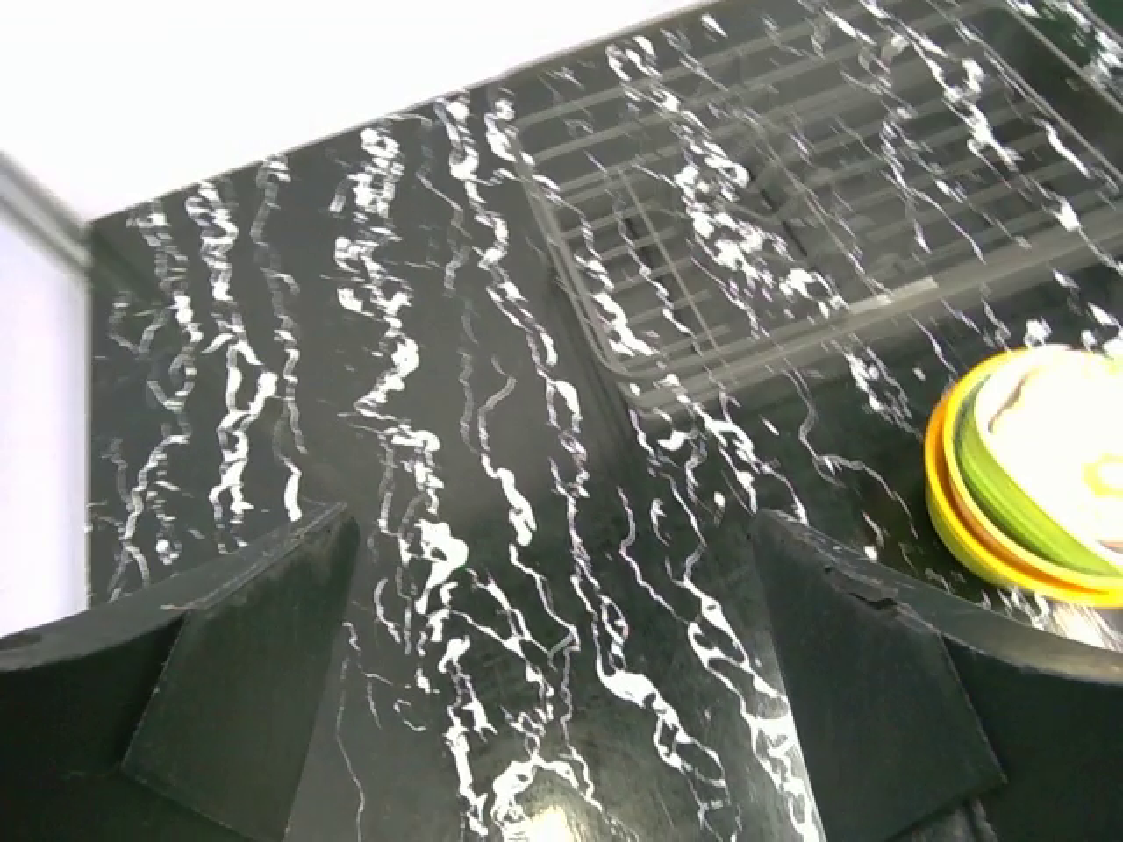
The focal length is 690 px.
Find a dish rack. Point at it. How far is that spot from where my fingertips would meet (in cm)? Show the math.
Where the fingertips would meet: pixel (555, 516), depth ≈ 14.9 cm
Dish rack: pixel (778, 193), depth ≈ 51.5 cm
Forward = object depth − fingertip depth = 51.5 − 14.9 = 36.6 cm
Right of the fingertips ≈ 16.4 cm
Down from the fingertips ≈ -19.6 cm
Straight-line distance = √(forward² + right² + down²) = √(36.6² + 16.4² + (-19.6)²) = 44.6 cm
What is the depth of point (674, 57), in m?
0.598
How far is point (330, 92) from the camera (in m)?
0.590
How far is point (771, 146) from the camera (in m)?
0.536
